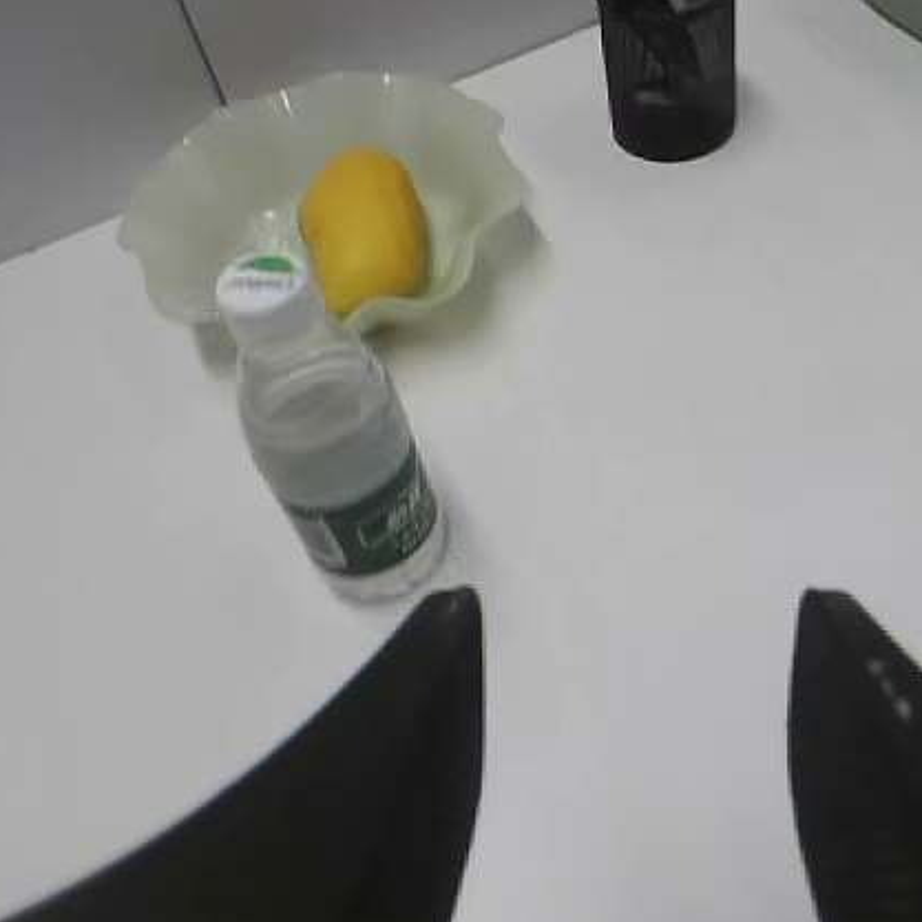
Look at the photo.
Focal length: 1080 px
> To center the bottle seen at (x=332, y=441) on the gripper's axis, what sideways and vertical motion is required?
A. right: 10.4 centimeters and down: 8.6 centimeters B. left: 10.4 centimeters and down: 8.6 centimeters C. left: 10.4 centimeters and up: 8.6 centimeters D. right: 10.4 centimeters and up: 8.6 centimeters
B
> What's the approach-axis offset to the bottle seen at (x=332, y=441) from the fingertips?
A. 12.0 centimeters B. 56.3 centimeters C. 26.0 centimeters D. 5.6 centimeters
C
